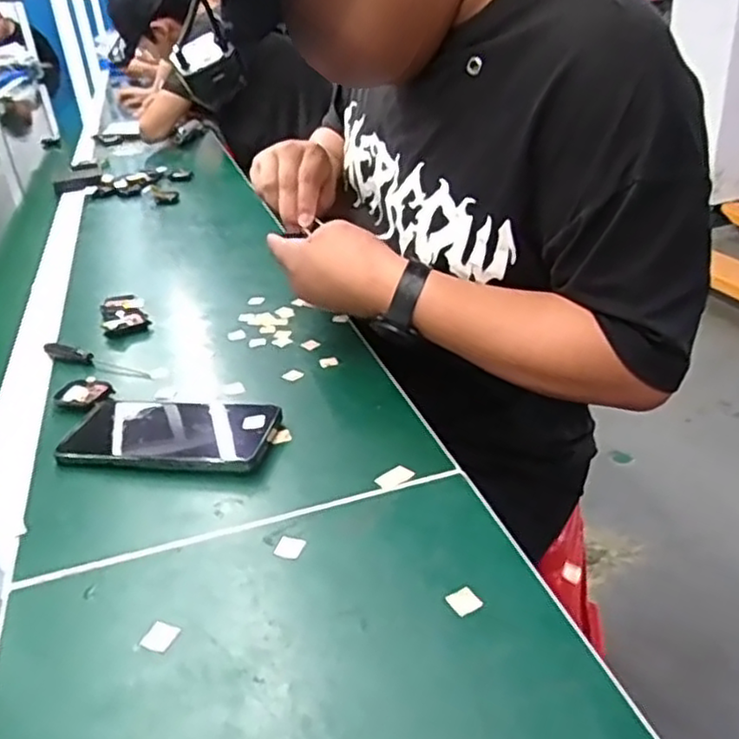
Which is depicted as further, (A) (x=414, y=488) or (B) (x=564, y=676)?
(A) (x=414, y=488)

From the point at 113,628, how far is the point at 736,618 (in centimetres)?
120.8

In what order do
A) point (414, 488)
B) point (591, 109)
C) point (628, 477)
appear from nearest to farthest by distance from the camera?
point (414, 488) < point (591, 109) < point (628, 477)

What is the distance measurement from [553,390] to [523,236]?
0.138 metres

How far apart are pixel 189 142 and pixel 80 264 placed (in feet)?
3.129

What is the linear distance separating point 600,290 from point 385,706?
366 mm

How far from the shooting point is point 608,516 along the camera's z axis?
59.09 inches

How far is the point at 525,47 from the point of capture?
1.831 feet

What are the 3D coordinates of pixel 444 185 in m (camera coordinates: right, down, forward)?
(0.068, -0.167, 0.623)

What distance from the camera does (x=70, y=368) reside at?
66.5 cm

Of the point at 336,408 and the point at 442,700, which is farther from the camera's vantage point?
the point at 336,408

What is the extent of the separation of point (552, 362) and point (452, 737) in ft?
1.093

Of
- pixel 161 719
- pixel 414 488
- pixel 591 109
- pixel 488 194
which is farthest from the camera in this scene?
pixel 488 194

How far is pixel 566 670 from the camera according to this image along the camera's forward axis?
0.349 meters

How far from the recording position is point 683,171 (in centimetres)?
52.6

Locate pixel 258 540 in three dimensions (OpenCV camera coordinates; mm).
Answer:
(-71, 110, 443)

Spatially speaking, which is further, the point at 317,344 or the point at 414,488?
the point at 317,344

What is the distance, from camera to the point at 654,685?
1.116 m

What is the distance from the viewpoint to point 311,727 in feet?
1.083

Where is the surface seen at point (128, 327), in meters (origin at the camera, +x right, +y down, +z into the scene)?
(-0.256, -0.045, 0.734)

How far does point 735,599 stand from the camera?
50.32 inches

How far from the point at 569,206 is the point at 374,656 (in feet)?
1.216

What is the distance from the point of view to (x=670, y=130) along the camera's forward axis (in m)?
0.510
